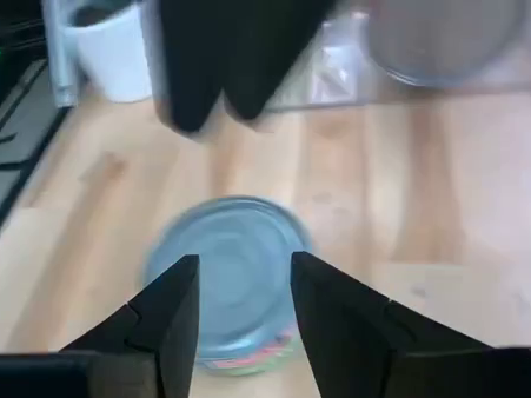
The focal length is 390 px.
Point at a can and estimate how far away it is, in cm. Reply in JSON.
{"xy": [223, 283], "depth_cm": 18.1}
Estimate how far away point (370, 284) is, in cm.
18.9
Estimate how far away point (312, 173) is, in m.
0.241
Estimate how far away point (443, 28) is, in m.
0.219
